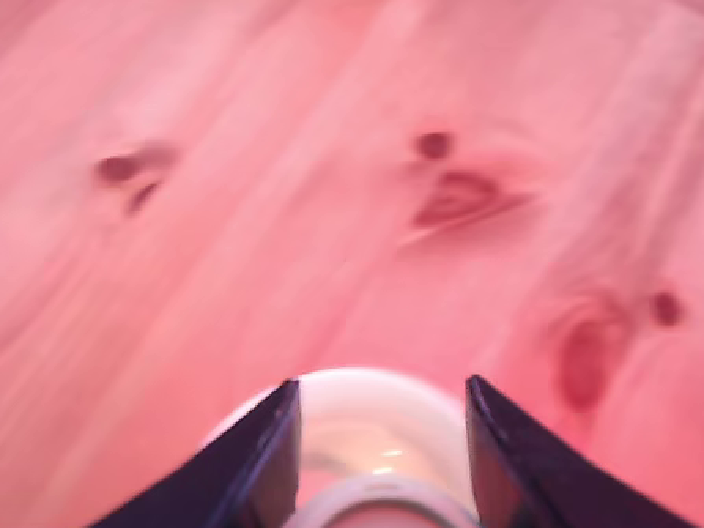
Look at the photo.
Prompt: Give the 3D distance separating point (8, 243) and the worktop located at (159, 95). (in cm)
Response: About 8.5 cm apart.

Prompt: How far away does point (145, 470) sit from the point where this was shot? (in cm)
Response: It's roughly 23.7 cm from the lens.

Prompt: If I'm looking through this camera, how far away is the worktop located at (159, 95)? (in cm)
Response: About 29.7 cm from the camera.

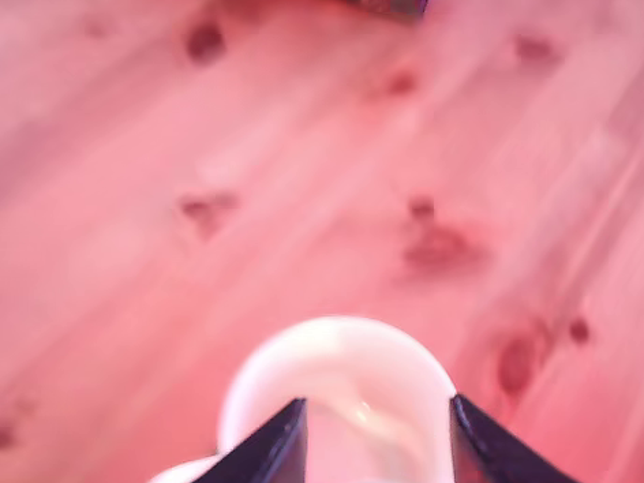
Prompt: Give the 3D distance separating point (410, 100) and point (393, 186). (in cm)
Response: About 7.6 cm apart.

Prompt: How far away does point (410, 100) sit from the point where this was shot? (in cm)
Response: It's roughly 41.0 cm from the lens.

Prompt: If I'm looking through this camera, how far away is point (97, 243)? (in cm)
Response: About 33.2 cm from the camera.

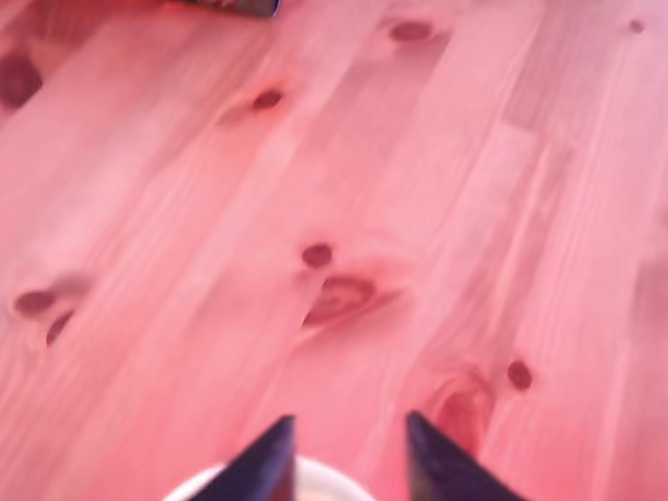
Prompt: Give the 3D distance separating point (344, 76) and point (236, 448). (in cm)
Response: About 22.7 cm apart.

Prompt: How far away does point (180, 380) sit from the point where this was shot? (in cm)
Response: It's roughly 27.0 cm from the lens.

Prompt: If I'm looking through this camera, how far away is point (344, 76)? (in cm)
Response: About 38.4 cm from the camera.

